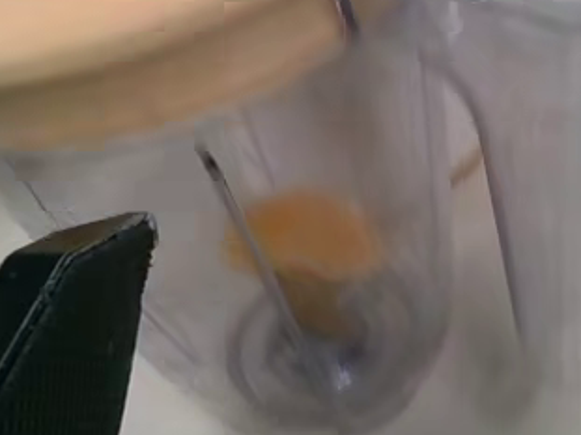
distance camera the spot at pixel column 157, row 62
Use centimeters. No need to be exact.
Approx. 12 cm.
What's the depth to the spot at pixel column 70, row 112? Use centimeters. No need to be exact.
Approx. 13 cm.
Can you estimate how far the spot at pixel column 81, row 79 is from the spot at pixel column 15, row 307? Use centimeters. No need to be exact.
Approx. 6 cm.
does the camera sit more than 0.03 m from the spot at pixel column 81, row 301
Yes.
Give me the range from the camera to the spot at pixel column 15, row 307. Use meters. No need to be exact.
Approx. 0.07 m.
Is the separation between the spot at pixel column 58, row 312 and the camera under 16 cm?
Yes.
